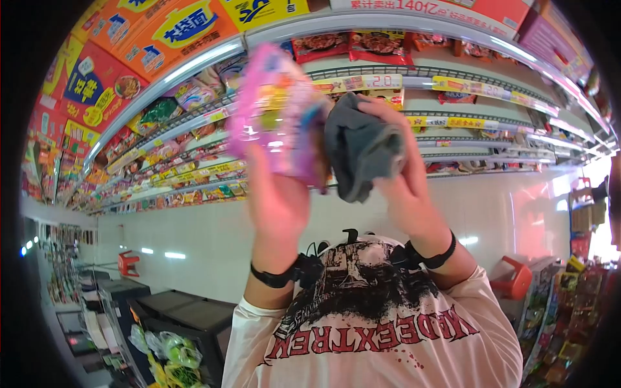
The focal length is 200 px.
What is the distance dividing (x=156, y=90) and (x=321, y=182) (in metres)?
0.516

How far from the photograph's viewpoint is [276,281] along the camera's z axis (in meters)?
0.269

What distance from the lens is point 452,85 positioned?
406mm

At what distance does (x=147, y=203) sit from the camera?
1654 millimetres

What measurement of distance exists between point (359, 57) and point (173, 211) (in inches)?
84.89

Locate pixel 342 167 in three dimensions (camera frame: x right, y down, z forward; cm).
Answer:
(2.2, -3.6, 21.4)

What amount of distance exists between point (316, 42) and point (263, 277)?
1.841ft

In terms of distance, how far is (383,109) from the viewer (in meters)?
0.175

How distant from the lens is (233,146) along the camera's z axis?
6.09 inches

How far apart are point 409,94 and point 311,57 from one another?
40.9 centimetres

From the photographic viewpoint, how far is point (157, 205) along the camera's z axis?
1.738m

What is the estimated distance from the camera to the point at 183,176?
3.294 feet

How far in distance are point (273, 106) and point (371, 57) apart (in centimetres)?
41.6

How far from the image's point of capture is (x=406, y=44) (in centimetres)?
37.5

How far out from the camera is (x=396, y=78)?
1.372 feet

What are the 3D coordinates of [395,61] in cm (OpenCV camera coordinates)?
(19.2, -36.4, 40.0)

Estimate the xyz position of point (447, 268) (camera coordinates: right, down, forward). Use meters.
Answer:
(0.211, 0.115, 0.275)
